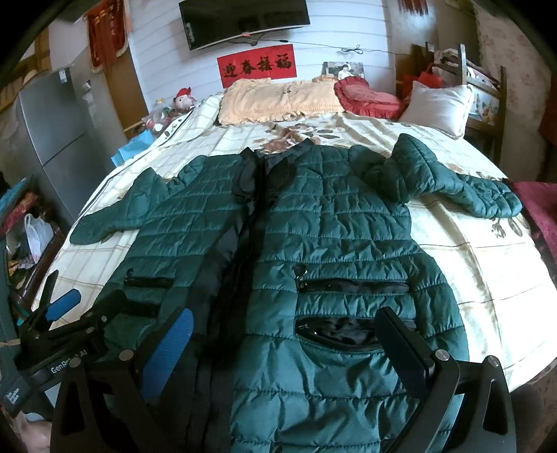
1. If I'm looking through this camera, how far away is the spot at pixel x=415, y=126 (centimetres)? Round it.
61 cm
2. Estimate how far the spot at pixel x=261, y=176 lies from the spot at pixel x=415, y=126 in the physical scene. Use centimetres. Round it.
68 cm
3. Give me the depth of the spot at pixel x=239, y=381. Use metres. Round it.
0.15 m
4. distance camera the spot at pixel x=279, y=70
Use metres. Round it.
1.00 m
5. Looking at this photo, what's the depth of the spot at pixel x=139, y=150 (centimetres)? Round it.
92 cm
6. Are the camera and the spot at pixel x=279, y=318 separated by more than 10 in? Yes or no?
no
